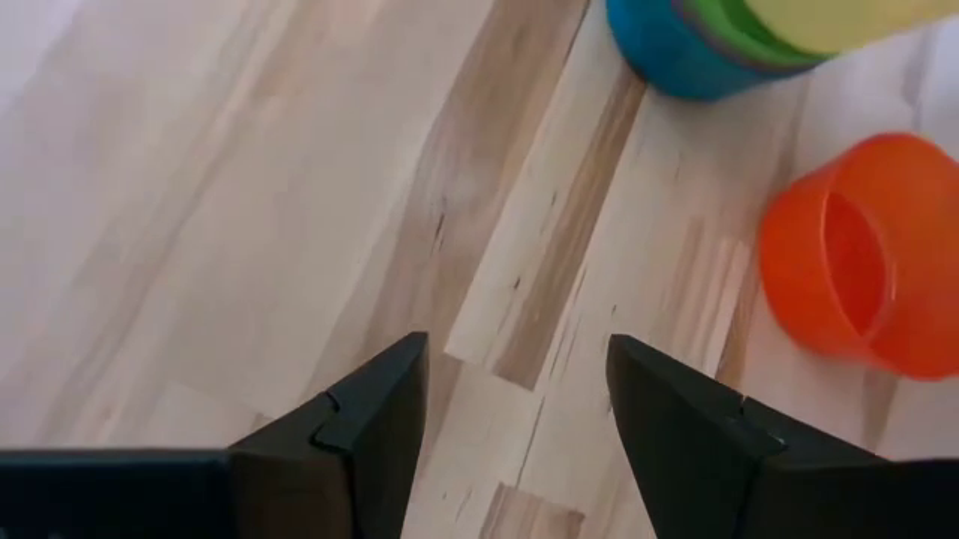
The blue bowl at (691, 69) on the left side of the tool? (yes/no)
No.

What's the z-distance of the blue bowl from the camera? A rough figure will do. Say it as you would aloud.
Two hundred twenty-three millimetres.

wrist view, fingers at the blue bowl, up or down?
Up.

